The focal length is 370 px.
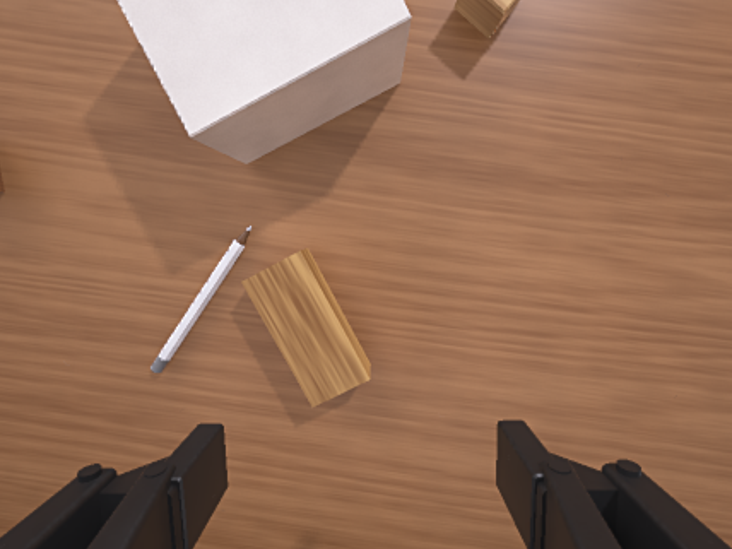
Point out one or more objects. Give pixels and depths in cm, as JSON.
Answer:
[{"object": "pencil", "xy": [200, 303], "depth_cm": 22.8}, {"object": "box", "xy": [262, 35], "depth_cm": 14.8}, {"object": "block", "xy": [308, 327], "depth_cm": 21.1}]

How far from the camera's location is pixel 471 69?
212 mm

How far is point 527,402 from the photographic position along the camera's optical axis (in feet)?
0.782

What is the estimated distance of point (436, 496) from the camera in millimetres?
249

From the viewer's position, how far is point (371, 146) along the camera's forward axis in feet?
0.720

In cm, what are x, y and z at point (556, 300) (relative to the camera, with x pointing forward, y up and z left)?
(22.9, -1.6, -11.9)

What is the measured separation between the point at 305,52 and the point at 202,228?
127 mm

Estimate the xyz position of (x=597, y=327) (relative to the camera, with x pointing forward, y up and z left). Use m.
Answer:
(0.230, -0.033, -0.146)

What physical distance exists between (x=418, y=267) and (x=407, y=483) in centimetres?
14.7

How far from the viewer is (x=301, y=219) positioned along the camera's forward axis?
0.226 meters

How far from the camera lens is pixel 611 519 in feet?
0.259

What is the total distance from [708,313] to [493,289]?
135 millimetres

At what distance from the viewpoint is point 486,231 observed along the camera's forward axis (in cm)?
22.4

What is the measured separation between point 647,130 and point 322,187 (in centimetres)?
19.4

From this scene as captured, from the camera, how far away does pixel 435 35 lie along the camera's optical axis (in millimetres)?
210
